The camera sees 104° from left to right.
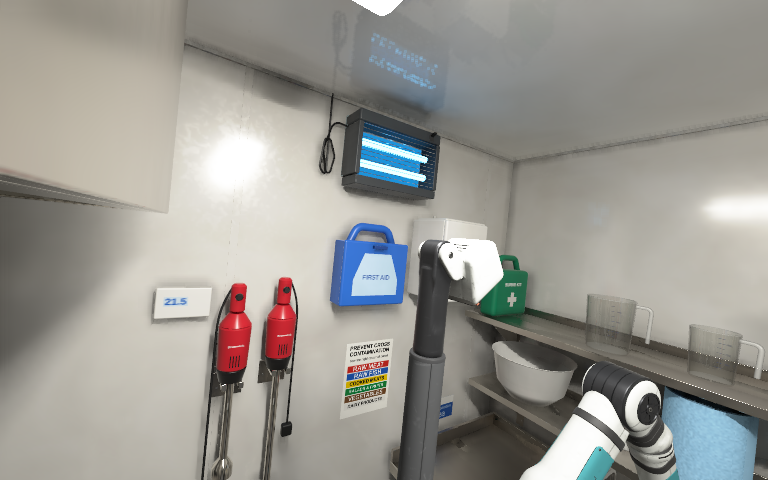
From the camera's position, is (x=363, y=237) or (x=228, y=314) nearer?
(x=228, y=314)

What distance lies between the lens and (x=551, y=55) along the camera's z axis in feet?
2.577

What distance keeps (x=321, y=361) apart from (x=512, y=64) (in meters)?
1.180

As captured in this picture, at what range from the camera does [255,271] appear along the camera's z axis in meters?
1.021

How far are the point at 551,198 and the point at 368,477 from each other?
62.17 inches

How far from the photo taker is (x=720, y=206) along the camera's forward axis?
41.53 inches

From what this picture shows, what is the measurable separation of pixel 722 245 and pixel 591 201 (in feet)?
1.493

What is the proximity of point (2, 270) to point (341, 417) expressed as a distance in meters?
1.109

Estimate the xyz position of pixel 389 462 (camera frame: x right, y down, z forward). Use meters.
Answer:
(0.025, 1.021, 1.385)

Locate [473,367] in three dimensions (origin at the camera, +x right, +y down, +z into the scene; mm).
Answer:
(494, 704, 1666)

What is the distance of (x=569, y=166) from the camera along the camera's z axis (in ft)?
4.885

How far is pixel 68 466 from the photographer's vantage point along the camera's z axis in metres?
0.798

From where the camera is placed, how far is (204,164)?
92.3 cm

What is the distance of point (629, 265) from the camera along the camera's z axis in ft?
4.125

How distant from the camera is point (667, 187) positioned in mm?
1176

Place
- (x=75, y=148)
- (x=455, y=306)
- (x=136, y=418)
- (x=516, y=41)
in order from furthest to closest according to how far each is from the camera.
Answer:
1. (x=455, y=306)
2. (x=136, y=418)
3. (x=516, y=41)
4. (x=75, y=148)

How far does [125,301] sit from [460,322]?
1.374 metres

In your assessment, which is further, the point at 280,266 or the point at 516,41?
the point at 280,266

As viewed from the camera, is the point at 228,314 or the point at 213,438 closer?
the point at 228,314

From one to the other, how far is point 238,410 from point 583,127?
5.425ft

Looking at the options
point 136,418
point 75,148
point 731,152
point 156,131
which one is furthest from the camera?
point 731,152

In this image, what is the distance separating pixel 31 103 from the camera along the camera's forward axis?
0.068 meters

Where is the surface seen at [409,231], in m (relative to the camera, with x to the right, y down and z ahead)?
(0.116, -0.039, 1.368)
